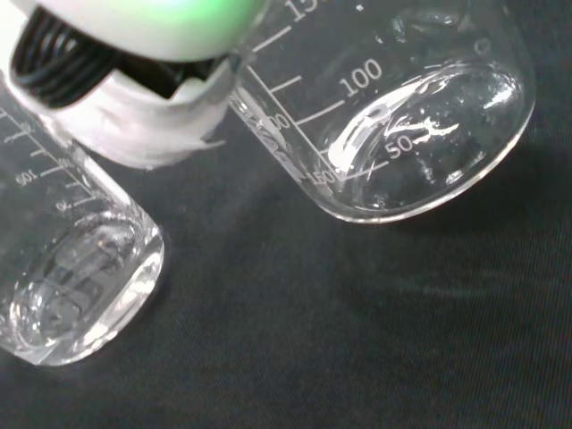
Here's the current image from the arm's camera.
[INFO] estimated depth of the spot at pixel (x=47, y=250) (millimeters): 209
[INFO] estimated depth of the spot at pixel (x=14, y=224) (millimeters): 206
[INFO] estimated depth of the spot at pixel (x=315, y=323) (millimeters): 144
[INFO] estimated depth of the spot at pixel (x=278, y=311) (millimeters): 152
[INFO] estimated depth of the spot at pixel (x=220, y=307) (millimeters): 164
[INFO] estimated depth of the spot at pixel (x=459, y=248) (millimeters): 139
